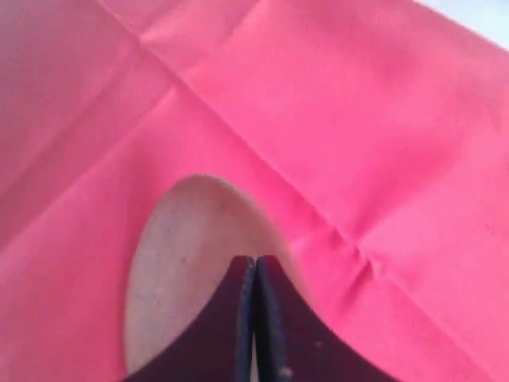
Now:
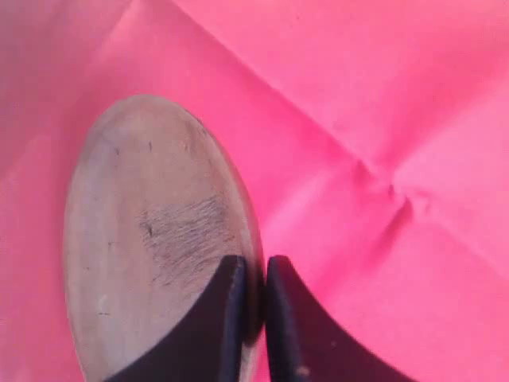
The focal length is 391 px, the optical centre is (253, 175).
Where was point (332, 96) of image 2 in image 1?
[317, 178]
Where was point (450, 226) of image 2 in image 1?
[400, 284]
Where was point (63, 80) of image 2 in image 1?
[102, 145]
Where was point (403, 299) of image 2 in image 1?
[364, 342]
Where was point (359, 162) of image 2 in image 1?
[334, 230]
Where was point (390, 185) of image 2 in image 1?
[356, 249]
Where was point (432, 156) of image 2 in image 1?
[388, 229]
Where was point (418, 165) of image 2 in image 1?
[378, 235]
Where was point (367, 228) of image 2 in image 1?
[339, 282]
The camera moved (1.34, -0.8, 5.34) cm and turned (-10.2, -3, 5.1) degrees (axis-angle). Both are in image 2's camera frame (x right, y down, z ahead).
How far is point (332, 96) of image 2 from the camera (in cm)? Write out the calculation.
Same point in image 1: (317, 178)
Lens distortion: small
Corrected for the turn = (317, 178) rotated by (10.2, 3, -5.1) degrees = (336, 101)
Parallax in y = 101 - 96 = 5 px, too small to triangulate
Depth by eye ≈ 18.5 cm
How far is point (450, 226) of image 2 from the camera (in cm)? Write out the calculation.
Same point in image 1: (400, 284)
Lens distortion: small
Corrected for the turn = (400, 284) rotated by (10.2, 3, -5.1) degrees = (425, 199)
Parallax in y = 199 - 226 = -27 px
Pixels from centre = 199 - 175 = 24 px
Depth = (focal length · move down - pixels from centre · move ahead) / parallax = (391 · (-0.8) - 24 · 5.34) / (-27) = (-312.8 - 128.16) / (-27) = -440.96 / (-27) = 16.3 cm
